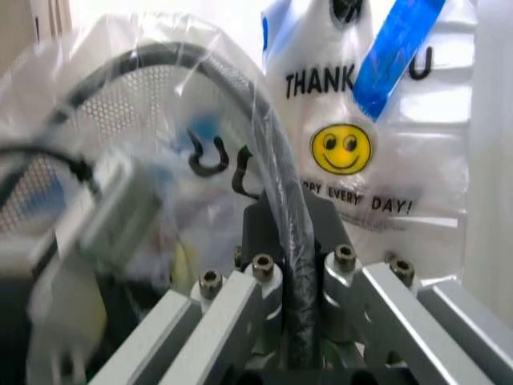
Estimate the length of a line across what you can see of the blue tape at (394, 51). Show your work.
True size ~ 4.8 cm
Endpoints: (375, 40), (409, 60)
Apparent size = sqrt((409 - 375)**2 + (60 - 40)**2) = 39 px
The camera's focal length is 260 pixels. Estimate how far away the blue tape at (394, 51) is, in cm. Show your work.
Distance = focal length * true size / apparent size = 260 * 4.8 / 39 = 32.0 cm
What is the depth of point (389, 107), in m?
0.345
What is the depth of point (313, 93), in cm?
43.9
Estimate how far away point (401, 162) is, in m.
0.347
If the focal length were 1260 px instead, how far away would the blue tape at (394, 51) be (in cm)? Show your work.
Distance = focal length * true size / apparent size = 1260 * 4.8 / 39 = 155.1 cm
